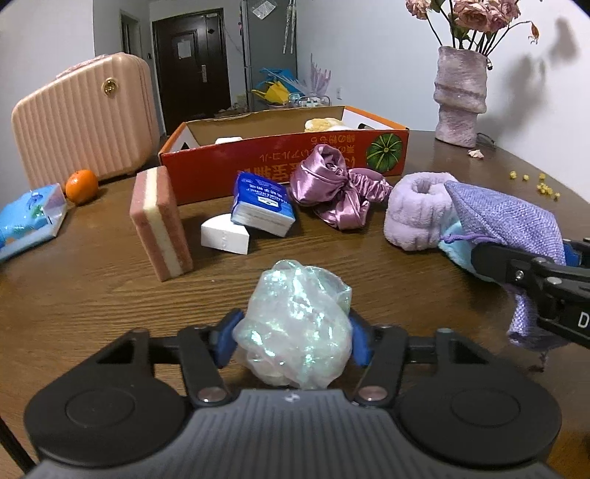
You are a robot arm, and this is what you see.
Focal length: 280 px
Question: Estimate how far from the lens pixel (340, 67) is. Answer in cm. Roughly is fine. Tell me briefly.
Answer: The depth is 157 cm.

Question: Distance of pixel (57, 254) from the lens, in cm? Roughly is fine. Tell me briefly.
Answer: About 25 cm from the camera.

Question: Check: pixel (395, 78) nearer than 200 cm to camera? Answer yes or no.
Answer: Yes.

